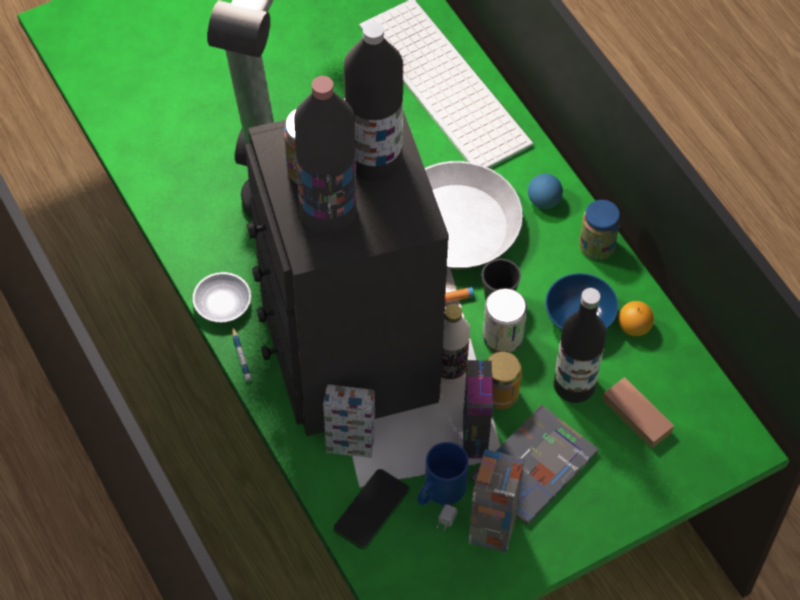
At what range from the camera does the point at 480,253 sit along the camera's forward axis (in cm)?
338.6

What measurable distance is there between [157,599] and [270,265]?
3.451ft

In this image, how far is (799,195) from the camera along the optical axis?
4249 mm

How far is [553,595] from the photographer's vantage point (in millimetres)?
3717

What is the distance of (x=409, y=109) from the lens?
3.57 meters

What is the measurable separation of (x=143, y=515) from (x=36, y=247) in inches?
21.30

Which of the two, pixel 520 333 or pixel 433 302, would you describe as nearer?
pixel 433 302

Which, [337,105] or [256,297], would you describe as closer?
[337,105]

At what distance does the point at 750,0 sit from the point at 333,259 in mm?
2176

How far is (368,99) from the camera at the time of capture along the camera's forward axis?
8.711 ft

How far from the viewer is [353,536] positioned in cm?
307.7

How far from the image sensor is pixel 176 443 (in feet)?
12.78

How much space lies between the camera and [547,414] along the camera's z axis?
319.8cm

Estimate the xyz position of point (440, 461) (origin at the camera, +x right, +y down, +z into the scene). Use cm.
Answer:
(7.0, 27.9, 312.9)

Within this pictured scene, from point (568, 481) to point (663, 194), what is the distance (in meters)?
0.54

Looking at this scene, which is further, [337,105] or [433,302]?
[433,302]

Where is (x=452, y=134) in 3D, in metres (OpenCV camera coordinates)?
(0.102, -0.322, 3.521)
